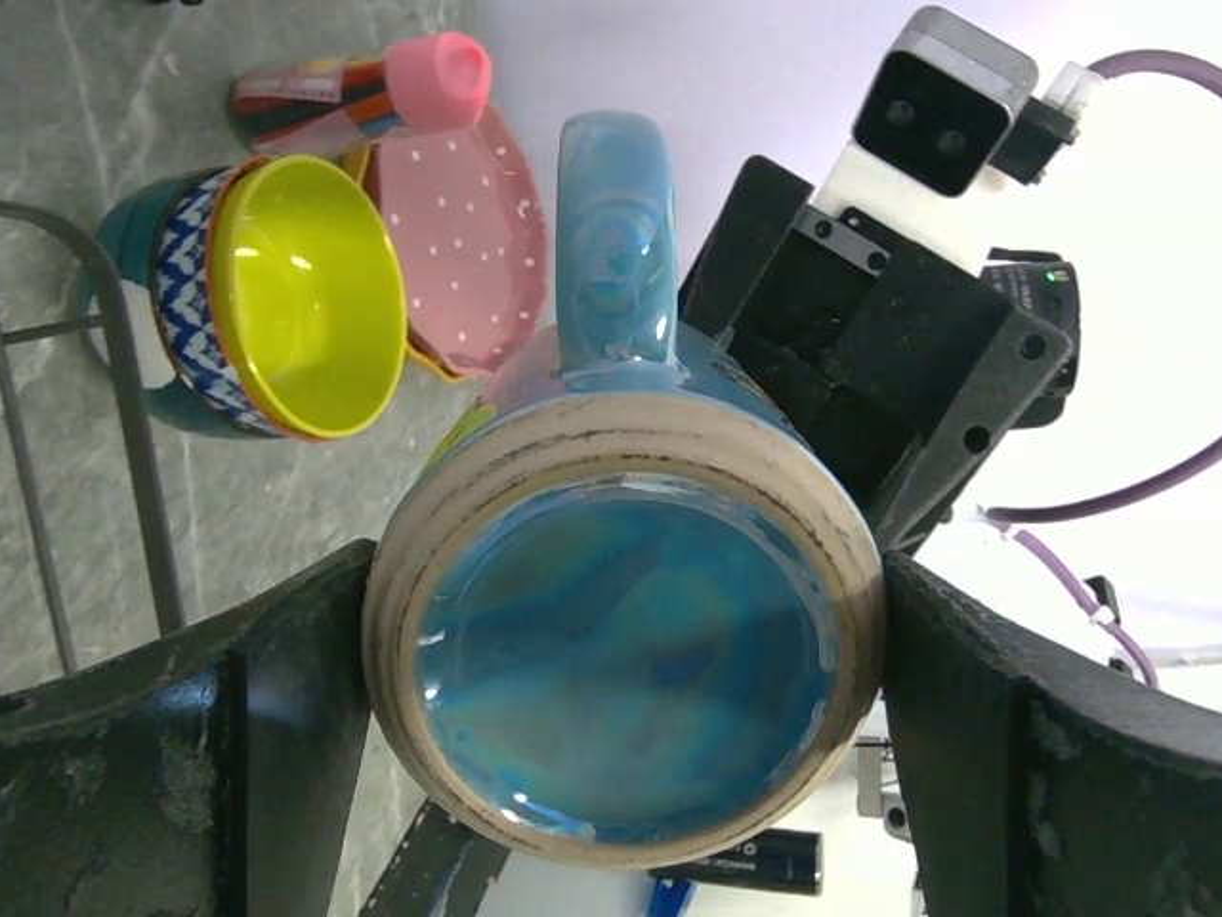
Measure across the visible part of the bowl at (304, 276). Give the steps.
Actual size ≈ 11.3 cm
Opposite edges: (285, 157), (330, 438)
Size in the image = √((330 − 285)² + (438 − 157)²) = 285 px
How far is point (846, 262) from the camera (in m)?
0.255
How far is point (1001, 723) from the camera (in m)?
0.088
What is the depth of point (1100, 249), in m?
0.685
